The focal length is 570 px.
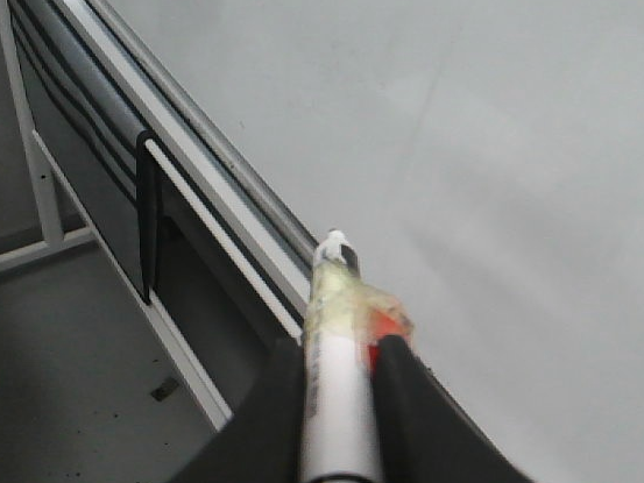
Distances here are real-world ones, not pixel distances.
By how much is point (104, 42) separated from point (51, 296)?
2.851 feet

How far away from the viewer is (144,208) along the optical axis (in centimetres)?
63.7

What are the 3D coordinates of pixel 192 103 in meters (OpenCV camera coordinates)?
(-0.100, -0.108, 0.446)

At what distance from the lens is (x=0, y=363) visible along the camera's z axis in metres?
1.16

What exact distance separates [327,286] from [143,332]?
119.1 centimetres

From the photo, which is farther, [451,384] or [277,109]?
[277,109]

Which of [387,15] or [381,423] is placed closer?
[381,423]

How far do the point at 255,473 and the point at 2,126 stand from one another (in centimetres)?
109.4

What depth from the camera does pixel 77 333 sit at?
1231mm

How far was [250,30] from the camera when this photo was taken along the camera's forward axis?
343mm

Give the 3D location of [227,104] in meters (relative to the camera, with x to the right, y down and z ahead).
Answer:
(-0.066, -0.096, 0.400)

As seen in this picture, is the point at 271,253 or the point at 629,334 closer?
the point at 629,334

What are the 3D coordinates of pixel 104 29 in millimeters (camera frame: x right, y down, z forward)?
(-214, -209, 569)

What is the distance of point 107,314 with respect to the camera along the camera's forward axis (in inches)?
49.99

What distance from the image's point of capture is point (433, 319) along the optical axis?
0.992 feet

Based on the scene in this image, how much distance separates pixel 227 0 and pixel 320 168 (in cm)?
12.1

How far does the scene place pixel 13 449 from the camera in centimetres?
105.6

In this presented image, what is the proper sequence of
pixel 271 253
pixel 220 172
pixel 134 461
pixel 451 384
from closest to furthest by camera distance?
pixel 451 384, pixel 271 253, pixel 220 172, pixel 134 461

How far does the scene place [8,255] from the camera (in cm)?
123.0

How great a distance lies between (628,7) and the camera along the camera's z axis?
0.572 ft

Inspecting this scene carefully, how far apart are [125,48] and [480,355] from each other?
0.44 m

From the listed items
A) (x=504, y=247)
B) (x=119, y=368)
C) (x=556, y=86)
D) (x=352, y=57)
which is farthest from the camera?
(x=119, y=368)

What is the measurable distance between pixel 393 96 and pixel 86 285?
1.19m
